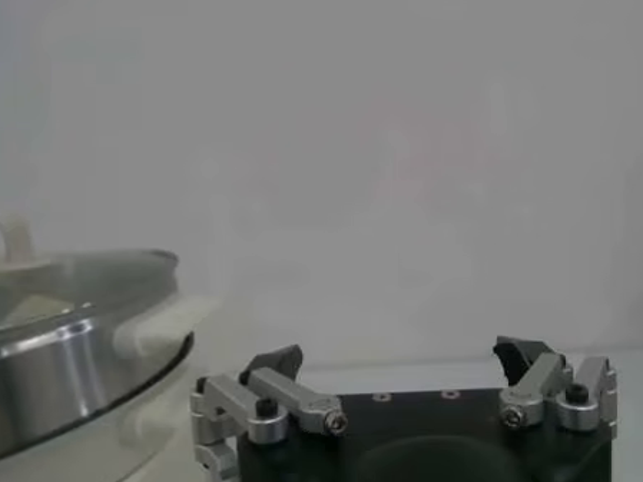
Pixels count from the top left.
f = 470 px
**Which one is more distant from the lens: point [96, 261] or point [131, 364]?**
point [96, 261]

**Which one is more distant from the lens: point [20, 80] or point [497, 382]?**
point [20, 80]

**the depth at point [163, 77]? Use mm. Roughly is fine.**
649

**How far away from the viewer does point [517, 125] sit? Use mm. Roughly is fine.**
590

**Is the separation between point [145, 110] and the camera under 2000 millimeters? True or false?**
True.

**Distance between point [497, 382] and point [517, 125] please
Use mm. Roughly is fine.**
337

